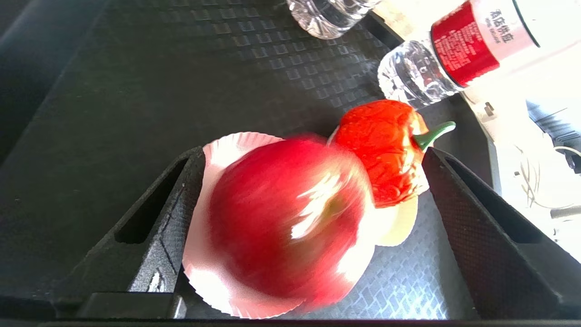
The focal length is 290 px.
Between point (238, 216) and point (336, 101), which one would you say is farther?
point (336, 101)

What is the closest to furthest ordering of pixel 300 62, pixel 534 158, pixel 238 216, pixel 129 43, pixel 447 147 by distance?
pixel 238 216
pixel 129 43
pixel 300 62
pixel 447 147
pixel 534 158

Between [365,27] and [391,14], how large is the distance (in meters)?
0.069

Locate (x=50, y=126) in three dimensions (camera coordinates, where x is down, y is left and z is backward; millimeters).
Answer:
(-18, 114, -139)

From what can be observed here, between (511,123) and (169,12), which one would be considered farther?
(511,123)

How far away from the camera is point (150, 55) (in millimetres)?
174

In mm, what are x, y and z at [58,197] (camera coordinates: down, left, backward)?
(15, 106, -134)

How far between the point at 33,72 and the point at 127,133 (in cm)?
4.5

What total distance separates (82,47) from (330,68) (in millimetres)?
184

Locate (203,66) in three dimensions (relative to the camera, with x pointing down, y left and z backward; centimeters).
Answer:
(-6.5, 5.7, -19.2)

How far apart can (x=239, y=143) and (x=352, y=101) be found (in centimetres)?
14.2

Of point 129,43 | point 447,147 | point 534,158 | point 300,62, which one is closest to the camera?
point 129,43

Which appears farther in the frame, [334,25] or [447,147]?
[447,147]

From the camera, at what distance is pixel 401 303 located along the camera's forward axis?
23.8 centimetres

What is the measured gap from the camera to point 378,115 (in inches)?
7.86

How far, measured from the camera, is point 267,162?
0.366 ft

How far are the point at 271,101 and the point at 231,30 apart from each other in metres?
0.059

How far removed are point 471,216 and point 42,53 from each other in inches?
7.31

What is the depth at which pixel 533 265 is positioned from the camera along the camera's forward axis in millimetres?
68

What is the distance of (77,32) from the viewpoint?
5.92 inches

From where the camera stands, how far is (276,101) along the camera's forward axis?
219 mm

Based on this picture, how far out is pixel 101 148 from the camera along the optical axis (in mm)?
148

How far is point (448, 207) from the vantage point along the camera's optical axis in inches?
3.99
